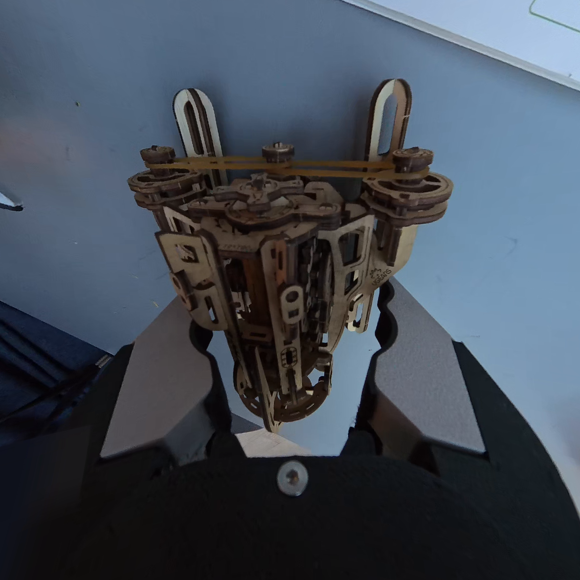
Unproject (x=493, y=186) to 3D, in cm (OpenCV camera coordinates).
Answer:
(9.8, -4.9, 12.3)

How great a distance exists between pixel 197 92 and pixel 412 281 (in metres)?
0.15

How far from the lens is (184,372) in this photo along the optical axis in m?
0.08

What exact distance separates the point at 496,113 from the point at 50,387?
43.3cm

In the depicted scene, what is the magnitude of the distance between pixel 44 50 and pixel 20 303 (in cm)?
25.0

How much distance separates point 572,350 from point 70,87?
33.2 centimetres

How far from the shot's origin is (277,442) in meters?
2.17

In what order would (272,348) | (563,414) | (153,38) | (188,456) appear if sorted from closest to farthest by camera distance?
(188,456), (272,348), (153,38), (563,414)

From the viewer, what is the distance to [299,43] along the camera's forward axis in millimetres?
110

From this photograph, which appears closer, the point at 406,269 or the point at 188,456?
the point at 188,456

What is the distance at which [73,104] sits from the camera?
14.5 centimetres

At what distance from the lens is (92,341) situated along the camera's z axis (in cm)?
29.5

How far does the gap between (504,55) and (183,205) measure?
0.424 ft

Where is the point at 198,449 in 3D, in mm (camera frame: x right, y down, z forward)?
(-24, 43, 70)

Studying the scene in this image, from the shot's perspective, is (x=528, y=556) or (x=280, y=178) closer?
(x=528, y=556)

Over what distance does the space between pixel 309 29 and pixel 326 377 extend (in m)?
0.15

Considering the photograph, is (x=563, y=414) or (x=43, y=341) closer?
(x=563, y=414)

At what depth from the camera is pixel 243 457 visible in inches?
2.08

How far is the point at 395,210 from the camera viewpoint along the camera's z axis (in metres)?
0.09

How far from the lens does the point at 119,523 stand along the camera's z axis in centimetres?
4.4

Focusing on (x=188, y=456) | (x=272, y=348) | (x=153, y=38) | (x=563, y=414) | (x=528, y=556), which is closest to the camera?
(x=528, y=556)

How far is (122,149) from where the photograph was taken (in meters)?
0.15

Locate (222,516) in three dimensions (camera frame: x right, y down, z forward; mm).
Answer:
(-11, 39, 45)
